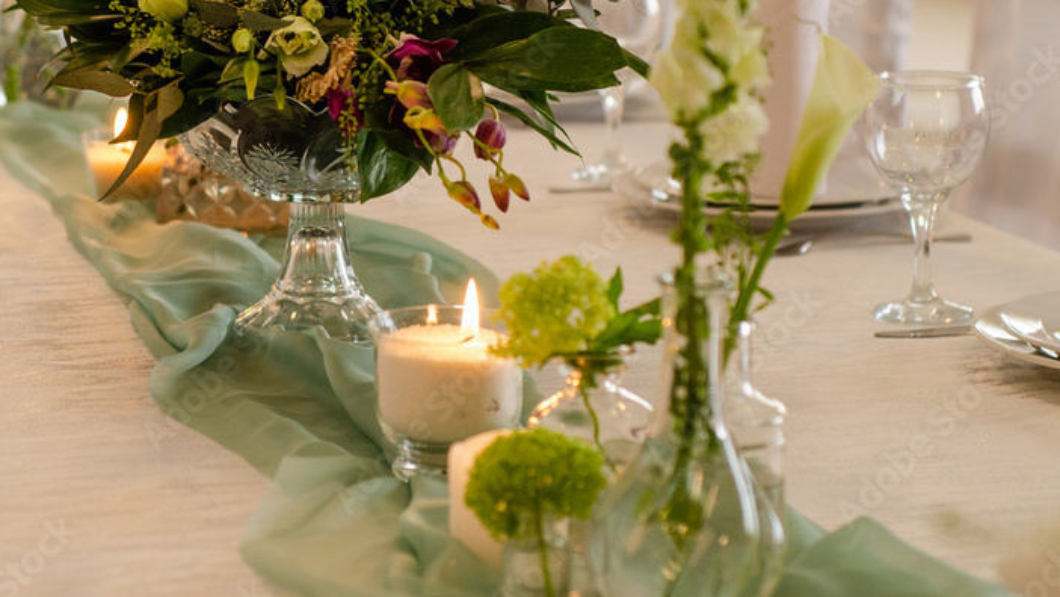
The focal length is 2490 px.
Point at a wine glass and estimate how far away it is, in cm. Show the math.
Pixel: (926, 167)
Edges: (920, 324), (929, 70)
Span in the image = sqrt((929 - 920)**2 + (324 - 70)**2) = 254 px
Physical span ~ 18.4 cm
Distance = focal length * physical span / span in the image = 2490 * 18.4 / 254 = 180.4 cm
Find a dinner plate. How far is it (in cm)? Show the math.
Pixel: (823, 206)
Edges: (615, 185), (902, 203)
Span in the image = sqrt((902 - 615)**2 + (203 - 185)**2) = 288 px
Physical span ~ 24.3 cm
Distance = focal length * physical span / span in the image = 2490 * 24.3 / 288 = 210.1 cm
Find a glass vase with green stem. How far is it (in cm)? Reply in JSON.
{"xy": [686, 446], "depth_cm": 132.8}
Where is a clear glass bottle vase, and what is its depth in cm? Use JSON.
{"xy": [686, 490], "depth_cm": 132.6}
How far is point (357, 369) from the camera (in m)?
1.687
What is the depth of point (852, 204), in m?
2.075
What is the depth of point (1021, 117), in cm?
253.9
